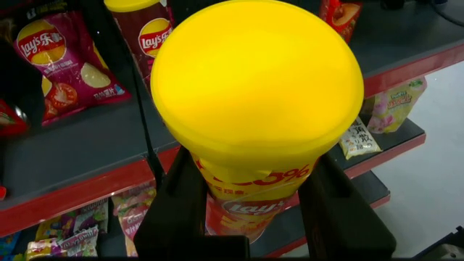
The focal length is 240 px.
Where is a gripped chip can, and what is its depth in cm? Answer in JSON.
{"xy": [141, 15], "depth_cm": 26.1}
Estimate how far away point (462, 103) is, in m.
1.531
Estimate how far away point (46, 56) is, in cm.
39.5
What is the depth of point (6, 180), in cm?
36.3
